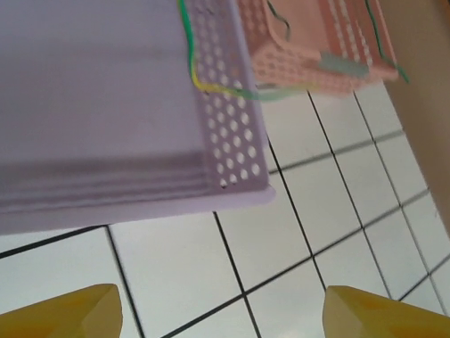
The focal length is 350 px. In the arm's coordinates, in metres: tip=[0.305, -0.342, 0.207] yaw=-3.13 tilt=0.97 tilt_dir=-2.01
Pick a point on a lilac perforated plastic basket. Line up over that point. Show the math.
Lilac perforated plastic basket: at (73, 119)
Going straight down, the gripper lands at: (71, 307)
Error right in the picture ≈ -0.019 m
Error up in the picture ≈ 0.142 m
Picture right, in the arm's axes = (cos(yaw), sin(yaw)) = (cos(-3.13), sin(-3.13)) = (-1.000, -0.012)
Picture up, in the arm's axes = (-sin(yaw), cos(yaw)) = (0.012, -1.000)
Move = error right · picture right + error up · picture up = -0.019 · (-1.000, -0.012) + 0.142 · (0.012, -1.000) = (0.021, -0.142) m
New position = tip + move = (0.305, -0.342) + (0.021, -0.142) = (0.326, -0.484) m
Length of the move = √(0.021² + (-0.142)²) = 0.144 m
Lined up before moving (within 0.02 m)? 0.144 ≥ 0.02, so no
